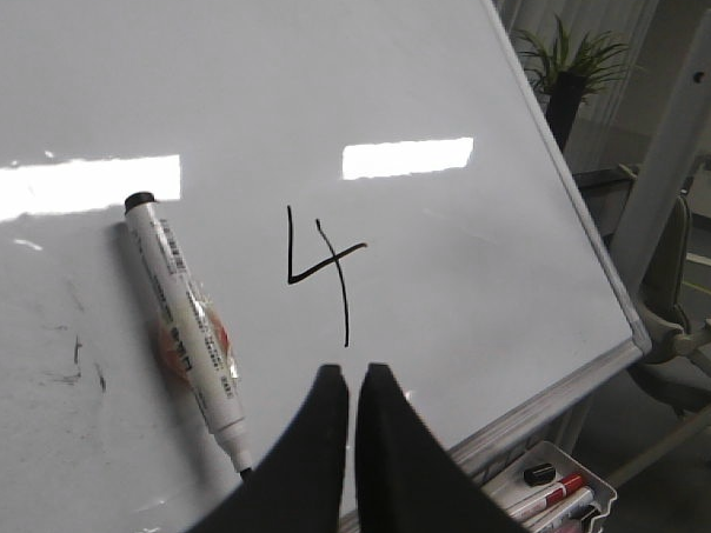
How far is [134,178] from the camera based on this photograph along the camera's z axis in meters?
0.274

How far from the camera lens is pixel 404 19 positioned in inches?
18.98

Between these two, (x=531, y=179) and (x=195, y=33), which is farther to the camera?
(x=531, y=179)

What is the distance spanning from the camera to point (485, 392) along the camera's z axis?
38.6cm

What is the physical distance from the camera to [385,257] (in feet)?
1.210

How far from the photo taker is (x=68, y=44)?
275mm

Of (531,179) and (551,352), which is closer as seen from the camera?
(551,352)

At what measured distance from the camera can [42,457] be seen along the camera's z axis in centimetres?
21.4

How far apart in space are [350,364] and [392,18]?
0.988 ft

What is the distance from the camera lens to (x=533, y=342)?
1.459ft

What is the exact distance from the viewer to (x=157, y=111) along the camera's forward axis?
295mm

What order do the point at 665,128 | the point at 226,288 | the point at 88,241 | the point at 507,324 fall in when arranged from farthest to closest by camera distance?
the point at 665,128, the point at 507,324, the point at 226,288, the point at 88,241

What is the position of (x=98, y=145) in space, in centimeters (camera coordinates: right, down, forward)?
(-11.9, -5.6, 26.8)

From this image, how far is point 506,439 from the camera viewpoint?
37.5cm

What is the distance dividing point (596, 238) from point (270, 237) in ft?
1.269

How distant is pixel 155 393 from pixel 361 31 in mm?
313

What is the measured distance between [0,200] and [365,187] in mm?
210

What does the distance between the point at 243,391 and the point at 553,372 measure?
0.269m

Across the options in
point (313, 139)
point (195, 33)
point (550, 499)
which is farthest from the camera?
point (550, 499)

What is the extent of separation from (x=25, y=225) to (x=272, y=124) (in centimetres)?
15.3

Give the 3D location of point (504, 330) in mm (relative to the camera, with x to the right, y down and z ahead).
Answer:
(109, 46, 427)

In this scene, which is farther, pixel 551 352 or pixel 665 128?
pixel 665 128

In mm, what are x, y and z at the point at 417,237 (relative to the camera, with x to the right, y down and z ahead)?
(42, -20, 396)
